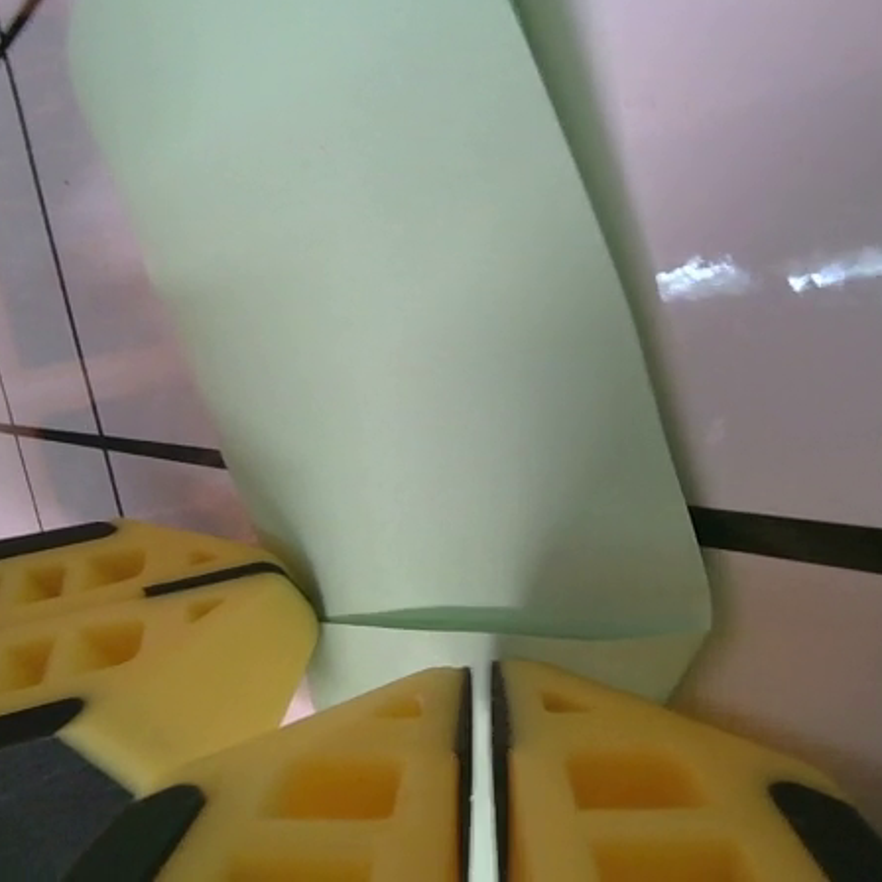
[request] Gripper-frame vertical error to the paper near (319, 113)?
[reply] up by 63mm
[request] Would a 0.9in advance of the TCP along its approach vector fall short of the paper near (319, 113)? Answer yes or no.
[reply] yes
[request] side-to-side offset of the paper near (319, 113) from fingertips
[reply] left by 21mm
